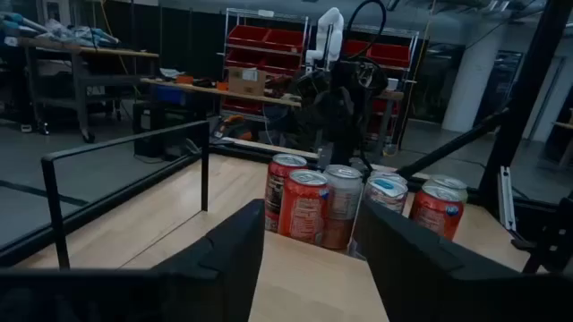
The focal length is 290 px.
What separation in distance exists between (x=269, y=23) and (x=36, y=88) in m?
2.790

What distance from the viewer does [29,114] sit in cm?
309.6

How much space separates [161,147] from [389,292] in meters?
3.174

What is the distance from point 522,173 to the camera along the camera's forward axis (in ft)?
11.582

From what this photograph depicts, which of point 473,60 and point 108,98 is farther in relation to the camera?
point 473,60

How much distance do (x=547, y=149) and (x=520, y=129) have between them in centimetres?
476.6

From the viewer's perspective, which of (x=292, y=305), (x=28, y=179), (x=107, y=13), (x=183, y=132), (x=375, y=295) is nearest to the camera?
(x=292, y=305)

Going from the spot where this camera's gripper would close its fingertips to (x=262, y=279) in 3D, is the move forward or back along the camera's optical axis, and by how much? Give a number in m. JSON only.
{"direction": "forward", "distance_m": 0.208}

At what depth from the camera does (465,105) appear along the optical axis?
171.54 inches

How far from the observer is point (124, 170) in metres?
2.515

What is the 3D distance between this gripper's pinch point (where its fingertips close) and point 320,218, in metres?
0.298

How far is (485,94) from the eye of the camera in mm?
4358

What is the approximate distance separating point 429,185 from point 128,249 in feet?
1.485

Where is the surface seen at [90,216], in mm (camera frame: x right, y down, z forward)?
(-305, 82, 442)

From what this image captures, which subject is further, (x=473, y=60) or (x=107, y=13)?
(x=473, y=60)

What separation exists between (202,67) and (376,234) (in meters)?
4.072

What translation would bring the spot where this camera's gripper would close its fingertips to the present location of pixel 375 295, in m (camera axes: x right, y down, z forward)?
(0.085, 0.125, 0.206)

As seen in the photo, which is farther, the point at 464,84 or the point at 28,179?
the point at 464,84

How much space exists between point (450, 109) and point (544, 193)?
1.878m

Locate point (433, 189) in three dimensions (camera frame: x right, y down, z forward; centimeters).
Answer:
(21.2, 3.7, 42.2)

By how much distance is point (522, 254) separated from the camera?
0.515 meters

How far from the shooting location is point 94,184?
7.220ft

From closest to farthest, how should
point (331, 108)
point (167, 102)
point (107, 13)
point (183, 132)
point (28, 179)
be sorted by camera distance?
point (183, 132)
point (331, 108)
point (28, 179)
point (167, 102)
point (107, 13)

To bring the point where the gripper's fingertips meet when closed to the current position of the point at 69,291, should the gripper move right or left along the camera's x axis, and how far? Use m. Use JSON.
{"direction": "left", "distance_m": 0.037}

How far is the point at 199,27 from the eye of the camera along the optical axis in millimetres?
3704

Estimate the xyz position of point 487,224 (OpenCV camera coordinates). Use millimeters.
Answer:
(426, 129, 616)

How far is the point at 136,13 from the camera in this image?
365.2cm
